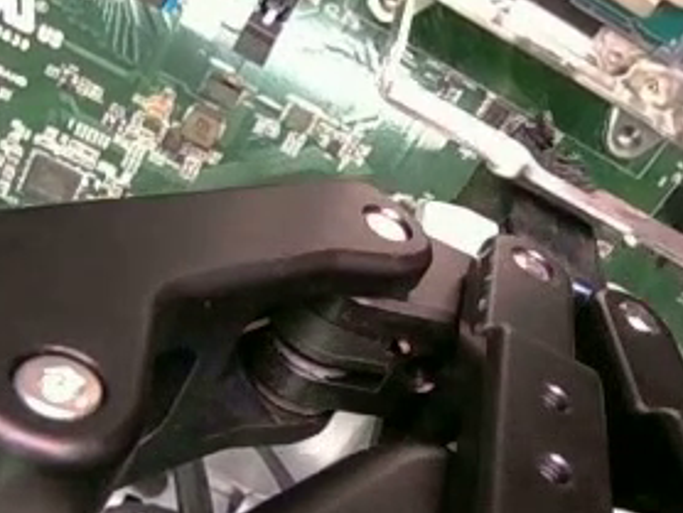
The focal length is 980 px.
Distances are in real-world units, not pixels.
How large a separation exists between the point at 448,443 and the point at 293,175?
0.405 ft

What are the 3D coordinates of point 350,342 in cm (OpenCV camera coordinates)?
(0.1, 1.0, 11.1)

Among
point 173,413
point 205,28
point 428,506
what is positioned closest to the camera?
point 428,506

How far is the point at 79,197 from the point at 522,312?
13.6cm

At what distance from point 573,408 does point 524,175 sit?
67mm

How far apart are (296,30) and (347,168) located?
32 mm

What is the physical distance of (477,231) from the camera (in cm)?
14.1

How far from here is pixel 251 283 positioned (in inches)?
3.82

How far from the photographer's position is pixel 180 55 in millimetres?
201

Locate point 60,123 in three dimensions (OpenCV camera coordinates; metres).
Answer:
(-0.058, -0.028, 0.212)

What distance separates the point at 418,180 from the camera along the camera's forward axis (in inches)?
8.22

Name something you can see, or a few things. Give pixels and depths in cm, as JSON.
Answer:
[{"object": "cpu cover", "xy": [519, 1], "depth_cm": 18.0}]

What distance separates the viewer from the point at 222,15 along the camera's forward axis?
0.582 ft

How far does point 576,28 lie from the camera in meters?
0.181

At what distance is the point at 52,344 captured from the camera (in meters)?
0.076

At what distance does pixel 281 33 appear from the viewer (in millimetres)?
195

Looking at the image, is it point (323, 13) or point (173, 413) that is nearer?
point (173, 413)

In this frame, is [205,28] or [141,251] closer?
[141,251]
